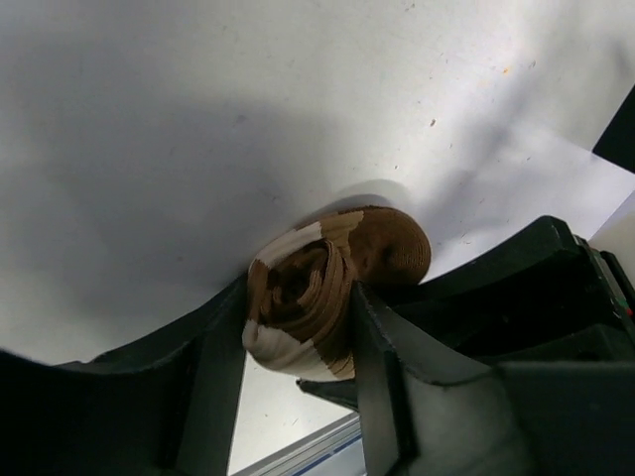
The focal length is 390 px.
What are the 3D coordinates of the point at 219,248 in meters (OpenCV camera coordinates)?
(-0.032, 0.003, 0.130)

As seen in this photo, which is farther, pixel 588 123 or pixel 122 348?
pixel 588 123

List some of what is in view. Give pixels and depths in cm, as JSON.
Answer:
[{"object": "brown sock", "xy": [317, 278], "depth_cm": 13.7}]

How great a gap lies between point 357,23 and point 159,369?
0.327ft

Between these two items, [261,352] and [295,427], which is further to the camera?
[295,427]

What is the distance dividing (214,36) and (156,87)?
18 mm

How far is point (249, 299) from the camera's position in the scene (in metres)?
0.134

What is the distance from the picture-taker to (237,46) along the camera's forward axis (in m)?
0.091

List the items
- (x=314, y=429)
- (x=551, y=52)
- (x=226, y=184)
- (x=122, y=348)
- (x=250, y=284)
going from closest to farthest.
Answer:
(x=122, y=348) → (x=226, y=184) → (x=250, y=284) → (x=551, y=52) → (x=314, y=429)

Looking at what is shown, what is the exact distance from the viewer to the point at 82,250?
100 millimetres

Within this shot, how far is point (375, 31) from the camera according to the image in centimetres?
11.2

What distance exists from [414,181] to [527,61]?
0.238 ft

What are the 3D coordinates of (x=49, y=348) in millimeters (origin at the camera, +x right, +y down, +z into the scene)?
(-79, 32, 114)

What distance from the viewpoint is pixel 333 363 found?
14.2cm

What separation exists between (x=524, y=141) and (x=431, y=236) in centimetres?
7.7

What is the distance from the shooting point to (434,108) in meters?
0.153

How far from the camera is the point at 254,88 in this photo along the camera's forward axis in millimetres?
101

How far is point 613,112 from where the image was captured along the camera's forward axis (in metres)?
0.288
